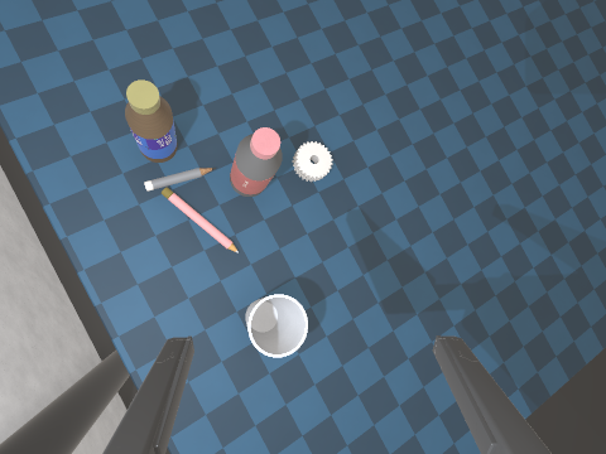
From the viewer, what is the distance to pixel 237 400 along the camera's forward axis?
0.446m

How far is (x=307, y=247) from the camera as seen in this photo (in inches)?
19.77

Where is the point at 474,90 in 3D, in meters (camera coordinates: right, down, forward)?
(0.295, -0.237, 0.630)

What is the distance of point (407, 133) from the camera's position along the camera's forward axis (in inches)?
22.75

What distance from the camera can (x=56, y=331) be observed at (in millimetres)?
915

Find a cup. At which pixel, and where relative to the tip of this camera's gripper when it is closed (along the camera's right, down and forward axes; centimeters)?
(277, 324), offset (-3.8, 8.7, 33.9)

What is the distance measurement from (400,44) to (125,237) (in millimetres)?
527

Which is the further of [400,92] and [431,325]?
[400,92]

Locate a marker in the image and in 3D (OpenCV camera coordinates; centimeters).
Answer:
[198,220], at (-13.6, -0.9, 45.4)

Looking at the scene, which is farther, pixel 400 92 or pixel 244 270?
pixel 400 92

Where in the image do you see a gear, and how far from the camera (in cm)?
(314, 155), 50.7 cm

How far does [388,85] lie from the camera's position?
582 millimetres

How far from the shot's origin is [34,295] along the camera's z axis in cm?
89.7

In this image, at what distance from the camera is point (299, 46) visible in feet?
1.795

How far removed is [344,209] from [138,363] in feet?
1.116

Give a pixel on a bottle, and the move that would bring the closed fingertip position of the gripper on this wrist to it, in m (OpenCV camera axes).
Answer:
[255,162], offset (-0.055, -0.111, 0.254)

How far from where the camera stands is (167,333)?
434 mm

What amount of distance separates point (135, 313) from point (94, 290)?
0.056 m

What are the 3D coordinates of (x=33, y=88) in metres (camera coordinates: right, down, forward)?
(-0.342, -0.175, 0.431)

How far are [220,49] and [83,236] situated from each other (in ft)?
1.051
